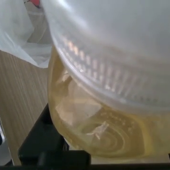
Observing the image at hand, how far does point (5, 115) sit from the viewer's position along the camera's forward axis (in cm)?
29.8

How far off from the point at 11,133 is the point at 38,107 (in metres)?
0.06

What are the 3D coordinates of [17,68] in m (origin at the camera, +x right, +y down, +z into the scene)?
(-0.141, -0.034, 0.340)

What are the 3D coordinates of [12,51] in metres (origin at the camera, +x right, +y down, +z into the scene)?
(-0.144, -0.068, 0.327)

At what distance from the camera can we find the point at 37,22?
389 millimetres

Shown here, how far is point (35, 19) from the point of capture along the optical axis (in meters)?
0.39

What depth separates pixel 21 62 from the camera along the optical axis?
1.140 feet

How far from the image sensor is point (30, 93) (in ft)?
1.07

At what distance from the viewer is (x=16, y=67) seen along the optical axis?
1.115ft

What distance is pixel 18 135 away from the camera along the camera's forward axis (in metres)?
0.29

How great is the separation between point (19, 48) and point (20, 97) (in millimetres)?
93

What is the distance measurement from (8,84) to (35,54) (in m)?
0.08

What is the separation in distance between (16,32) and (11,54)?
60mm

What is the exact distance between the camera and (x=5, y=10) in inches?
13.63

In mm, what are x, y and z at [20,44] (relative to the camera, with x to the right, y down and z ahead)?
(-122, -77, 307)

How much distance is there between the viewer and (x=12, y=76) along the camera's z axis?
13.00 inches

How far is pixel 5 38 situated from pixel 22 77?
83 mm
